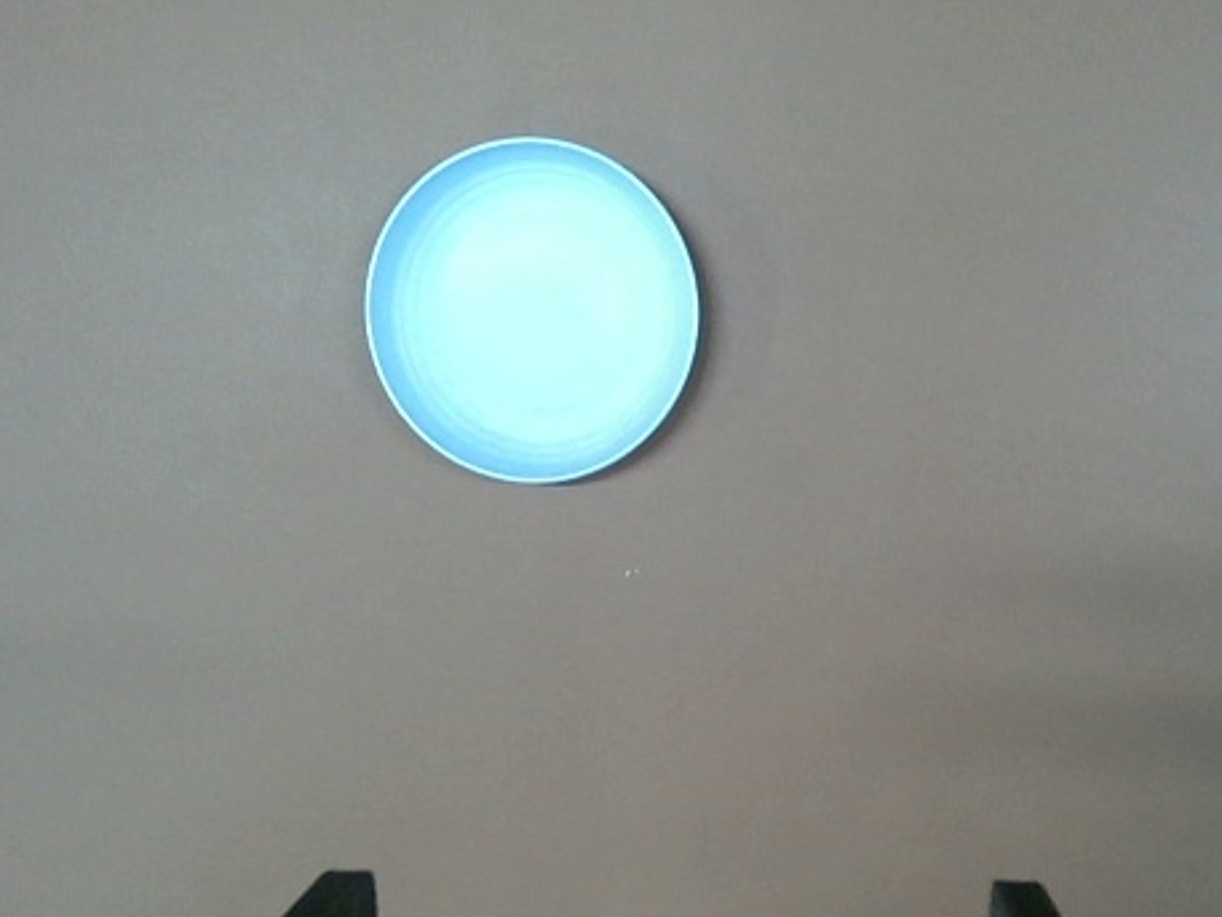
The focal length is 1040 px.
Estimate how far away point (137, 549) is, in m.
0.667
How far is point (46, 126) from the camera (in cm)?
63.0
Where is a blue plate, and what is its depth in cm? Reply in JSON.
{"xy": [530, 282], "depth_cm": 62.2}
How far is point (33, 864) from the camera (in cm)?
70.4
